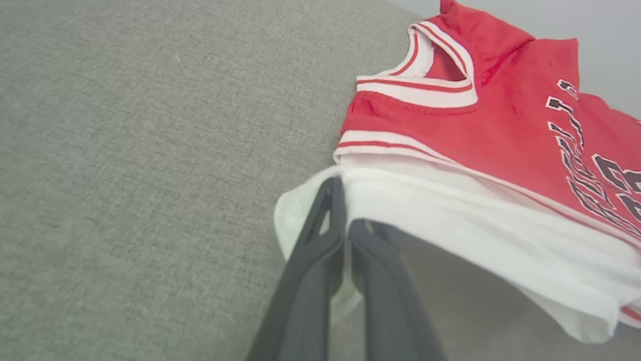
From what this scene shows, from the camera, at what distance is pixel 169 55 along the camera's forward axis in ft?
0.72

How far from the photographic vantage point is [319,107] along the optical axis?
22.5cm

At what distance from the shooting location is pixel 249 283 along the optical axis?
154mm

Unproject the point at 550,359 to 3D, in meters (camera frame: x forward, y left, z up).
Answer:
(0.169, -0.114, -0.089)

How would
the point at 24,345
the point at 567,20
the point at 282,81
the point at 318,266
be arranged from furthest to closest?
the point at 567,20 → the point at 282,81 → the point at 24,345 → the point at 318,266

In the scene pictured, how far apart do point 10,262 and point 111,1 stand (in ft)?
0.58

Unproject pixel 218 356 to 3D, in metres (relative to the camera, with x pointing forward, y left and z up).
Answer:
(0.139, 0.037, -0.065)

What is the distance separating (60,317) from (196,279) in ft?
0.15

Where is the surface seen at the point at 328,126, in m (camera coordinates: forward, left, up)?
(0.217, -0.005, 0.033)

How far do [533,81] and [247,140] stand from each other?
0.801 ft

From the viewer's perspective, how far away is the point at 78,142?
0.563 ft

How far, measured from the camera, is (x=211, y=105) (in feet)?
0.67

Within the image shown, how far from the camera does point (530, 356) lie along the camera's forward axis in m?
0.17

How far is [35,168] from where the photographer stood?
6.31 inches

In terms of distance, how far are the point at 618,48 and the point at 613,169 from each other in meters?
0.40

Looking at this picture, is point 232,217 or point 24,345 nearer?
point 24,345

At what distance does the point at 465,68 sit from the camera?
0.923ft

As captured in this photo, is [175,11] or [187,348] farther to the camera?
[175,11]

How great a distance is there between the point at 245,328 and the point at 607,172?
0.29 meters

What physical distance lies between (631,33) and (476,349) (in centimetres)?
61.8

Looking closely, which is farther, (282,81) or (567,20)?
(567,20)

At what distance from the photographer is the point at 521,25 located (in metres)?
0.53

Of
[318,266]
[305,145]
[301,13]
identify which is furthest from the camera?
[301,13]
